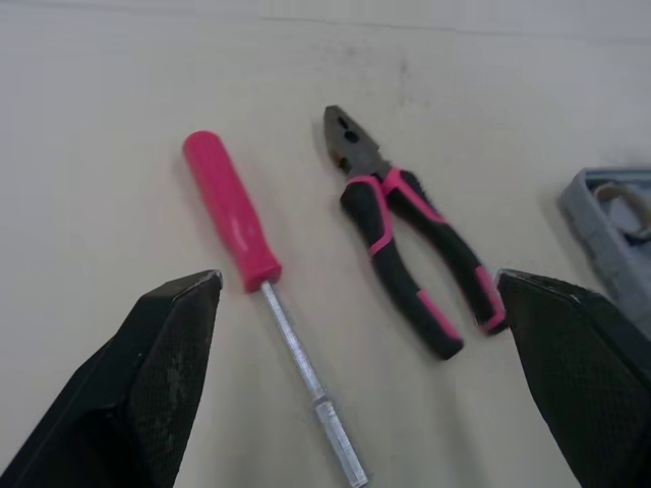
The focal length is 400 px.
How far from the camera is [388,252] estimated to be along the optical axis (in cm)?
18.8

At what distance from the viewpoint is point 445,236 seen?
7.85 inches

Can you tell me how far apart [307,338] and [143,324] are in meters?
0.109

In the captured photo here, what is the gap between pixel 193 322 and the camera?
8.1cm

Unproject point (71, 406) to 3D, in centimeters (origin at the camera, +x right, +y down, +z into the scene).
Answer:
(-3.6, 2.3, 5.5)

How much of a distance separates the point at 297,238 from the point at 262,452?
94 mm

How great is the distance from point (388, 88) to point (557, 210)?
0.435ft

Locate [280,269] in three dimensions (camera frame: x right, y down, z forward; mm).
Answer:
(-21, 11, 174)

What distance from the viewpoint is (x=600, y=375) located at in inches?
2.57

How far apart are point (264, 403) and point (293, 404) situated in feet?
0.036

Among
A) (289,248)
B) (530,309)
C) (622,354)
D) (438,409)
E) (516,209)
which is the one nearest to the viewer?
(622,354)

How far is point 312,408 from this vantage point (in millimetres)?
156

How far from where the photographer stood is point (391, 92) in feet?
0.880

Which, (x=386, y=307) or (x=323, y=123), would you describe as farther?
(x=323, y=123)

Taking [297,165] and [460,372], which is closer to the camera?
[460,372]

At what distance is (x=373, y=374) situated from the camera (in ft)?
0.554

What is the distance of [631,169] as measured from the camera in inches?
9.72

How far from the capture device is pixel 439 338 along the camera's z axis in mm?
172

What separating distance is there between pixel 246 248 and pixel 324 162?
0.078m

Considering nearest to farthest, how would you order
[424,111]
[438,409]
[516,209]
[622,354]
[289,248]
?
[622,354]
[438,409]
[289,248]
[516,209]
[424,111]

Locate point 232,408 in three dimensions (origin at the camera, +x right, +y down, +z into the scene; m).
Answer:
(-0.036, 0.062, 0.151)

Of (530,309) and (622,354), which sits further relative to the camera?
(530,309)

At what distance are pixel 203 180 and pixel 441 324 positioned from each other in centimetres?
12.4
